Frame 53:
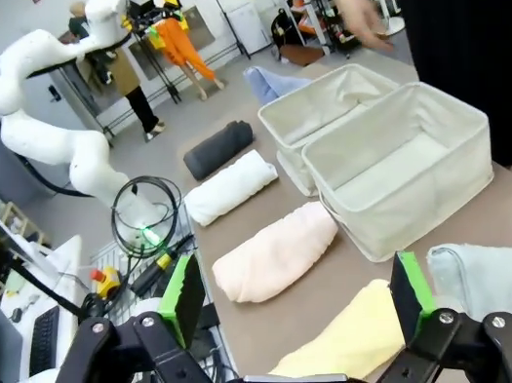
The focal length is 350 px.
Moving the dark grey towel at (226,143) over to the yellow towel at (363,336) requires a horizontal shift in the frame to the right.
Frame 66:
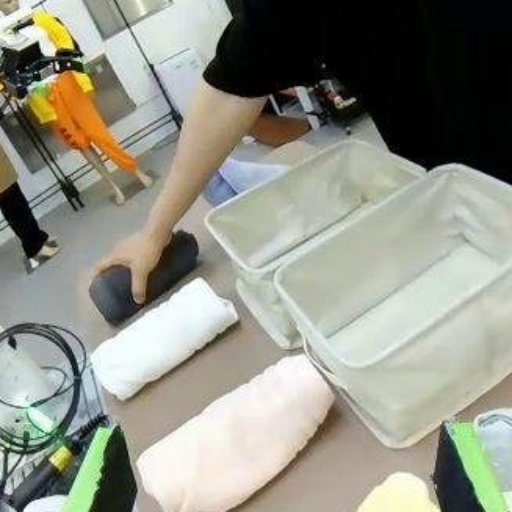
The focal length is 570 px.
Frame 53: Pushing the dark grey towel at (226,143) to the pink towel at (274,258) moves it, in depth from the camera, closer
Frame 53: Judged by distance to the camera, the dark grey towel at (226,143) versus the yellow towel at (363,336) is farther.
